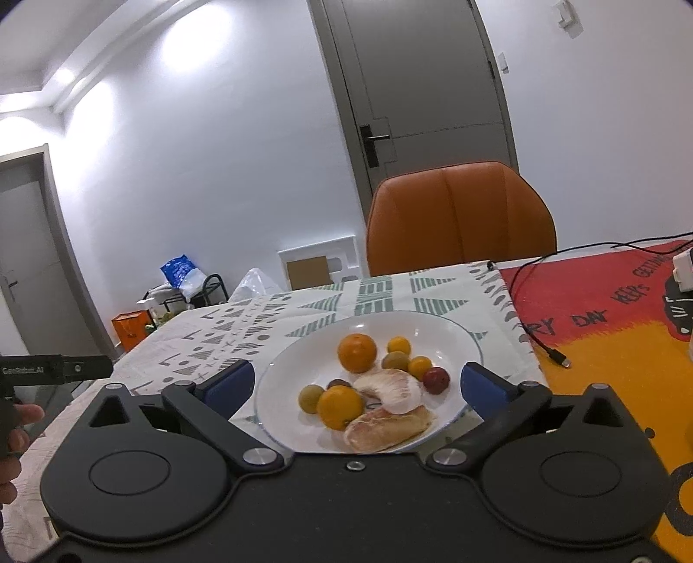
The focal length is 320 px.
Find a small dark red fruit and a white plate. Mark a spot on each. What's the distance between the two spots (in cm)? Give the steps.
Small dark red fruit: pixel (436, 380), depth: about 26.6 cm
White plate: pixel (309, 360), depth: about 34.3 cm
Difference across the image: about 12.1 cm
Depth difference = 34.3 - 26.6 = 7.7 cm
Distance = sqrt(difference across the image^2 + depth difference^2) = sqrt(12.1^2 + 7.7^2) = 14.3 cm
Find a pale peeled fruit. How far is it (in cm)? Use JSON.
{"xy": [395, 388], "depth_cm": 24.7}
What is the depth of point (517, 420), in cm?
6.8
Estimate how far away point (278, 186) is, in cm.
174.9
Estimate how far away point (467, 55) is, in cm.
132.3
